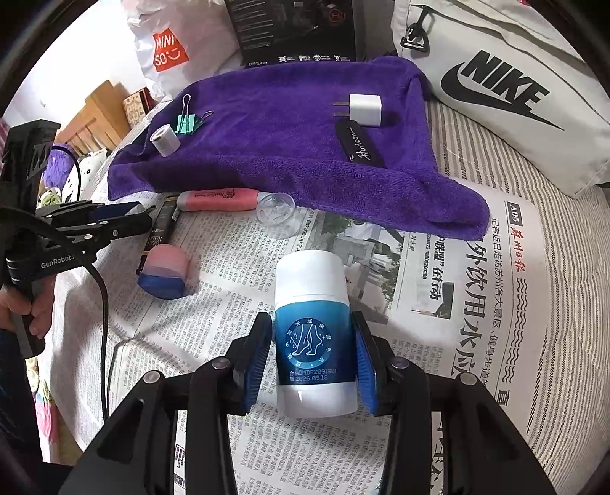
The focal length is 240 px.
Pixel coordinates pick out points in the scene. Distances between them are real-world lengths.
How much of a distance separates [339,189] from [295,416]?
0.399 feet

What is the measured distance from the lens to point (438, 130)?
187 millimetres

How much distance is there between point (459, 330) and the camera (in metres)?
0.11

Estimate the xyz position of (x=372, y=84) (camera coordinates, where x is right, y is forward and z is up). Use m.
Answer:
(0.073, 0.212, 0.206)

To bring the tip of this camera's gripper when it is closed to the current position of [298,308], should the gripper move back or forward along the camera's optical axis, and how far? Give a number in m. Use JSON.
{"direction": "back", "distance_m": 0.033}

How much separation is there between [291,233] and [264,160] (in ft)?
0.17

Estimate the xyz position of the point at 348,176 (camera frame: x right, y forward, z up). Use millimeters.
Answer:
(21, 125, 46)

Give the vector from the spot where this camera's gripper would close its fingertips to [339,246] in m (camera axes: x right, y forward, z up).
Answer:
(0.017, 0.016, 0.045)

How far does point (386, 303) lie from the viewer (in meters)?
0.12

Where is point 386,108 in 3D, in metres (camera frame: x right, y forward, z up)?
(0.079, 0.199, 0.158)

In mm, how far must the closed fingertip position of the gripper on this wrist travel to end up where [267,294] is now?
32

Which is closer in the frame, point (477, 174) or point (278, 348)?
point (278, 348)

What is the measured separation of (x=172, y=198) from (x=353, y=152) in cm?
16.0

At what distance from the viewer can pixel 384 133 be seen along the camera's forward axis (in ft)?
0.59

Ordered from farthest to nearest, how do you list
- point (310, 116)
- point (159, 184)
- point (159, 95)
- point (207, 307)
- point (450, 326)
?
point (159, 95)
point (310, 116)
point (159, 184)
point (207, 307)
point (450, 326)

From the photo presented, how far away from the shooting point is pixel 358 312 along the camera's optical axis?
0.357 feet

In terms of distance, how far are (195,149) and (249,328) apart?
20.4cm

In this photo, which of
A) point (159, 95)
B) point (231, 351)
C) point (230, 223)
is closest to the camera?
point (231, 351)

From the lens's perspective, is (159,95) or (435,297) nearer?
(435,297)

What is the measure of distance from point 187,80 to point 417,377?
20.31 inches

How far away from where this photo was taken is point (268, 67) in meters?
0.24

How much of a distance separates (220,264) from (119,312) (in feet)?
0.35

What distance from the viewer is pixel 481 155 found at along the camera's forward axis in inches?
6.55

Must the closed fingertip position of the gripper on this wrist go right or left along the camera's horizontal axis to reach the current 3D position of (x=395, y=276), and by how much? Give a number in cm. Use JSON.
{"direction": "right", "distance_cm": 4.9}

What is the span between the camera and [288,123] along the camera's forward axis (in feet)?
0.68

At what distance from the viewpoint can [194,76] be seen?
294mm

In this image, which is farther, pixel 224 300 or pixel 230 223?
pixel 230 223
